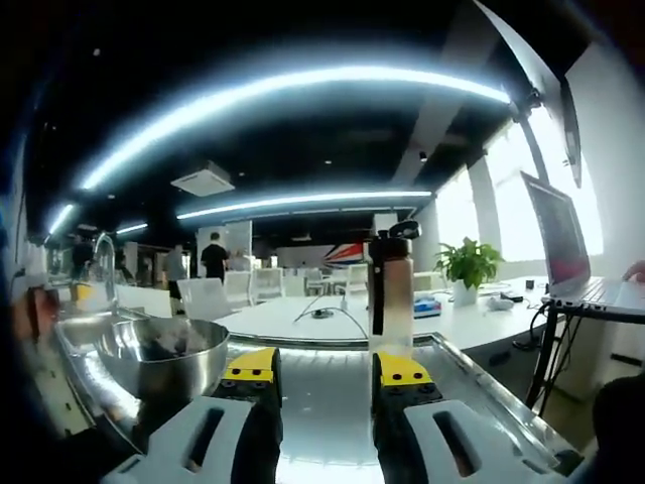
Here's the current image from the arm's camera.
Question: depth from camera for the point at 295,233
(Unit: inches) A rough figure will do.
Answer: 216 inches.

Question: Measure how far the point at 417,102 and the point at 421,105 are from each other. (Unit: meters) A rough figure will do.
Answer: 0.09 meters.

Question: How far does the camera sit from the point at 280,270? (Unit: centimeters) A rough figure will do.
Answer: 330 centimeters.

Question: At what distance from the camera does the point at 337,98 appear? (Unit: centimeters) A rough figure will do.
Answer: 211 centimeters.

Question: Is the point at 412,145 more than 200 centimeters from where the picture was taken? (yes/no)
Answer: Yes.

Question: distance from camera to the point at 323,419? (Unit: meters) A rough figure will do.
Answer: 0.18 meters.

